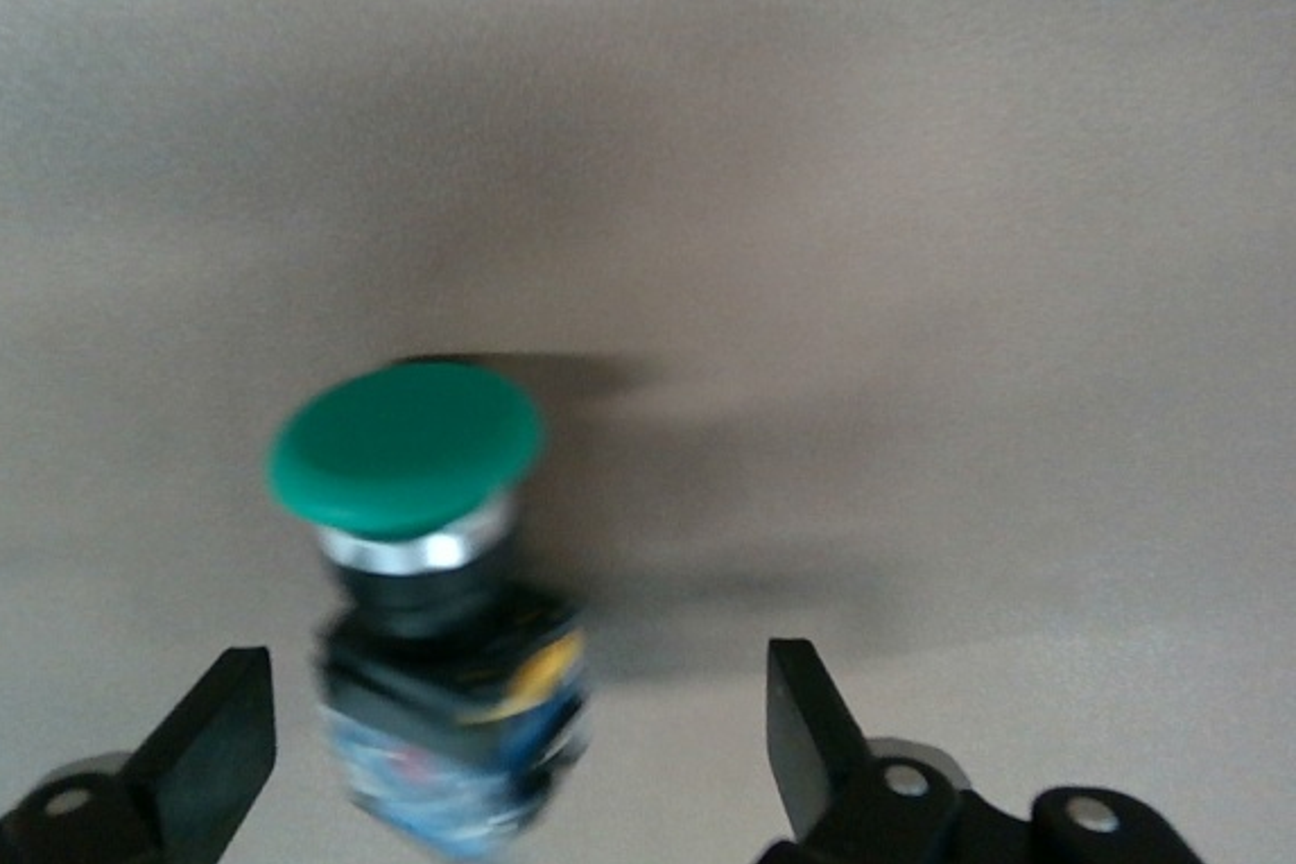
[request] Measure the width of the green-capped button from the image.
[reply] 0.036 meters.
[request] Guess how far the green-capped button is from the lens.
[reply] 0.118 meters.
